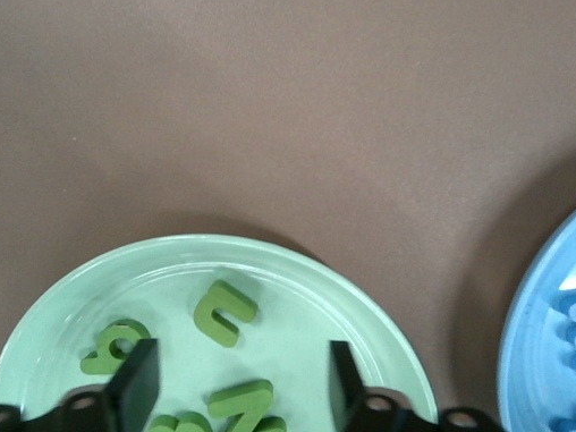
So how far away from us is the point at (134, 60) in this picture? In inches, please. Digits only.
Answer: 7.4
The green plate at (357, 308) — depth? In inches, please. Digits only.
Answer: 7.3
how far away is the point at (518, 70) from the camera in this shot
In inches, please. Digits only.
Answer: 7.5
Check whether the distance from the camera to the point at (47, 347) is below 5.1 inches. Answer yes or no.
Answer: No.
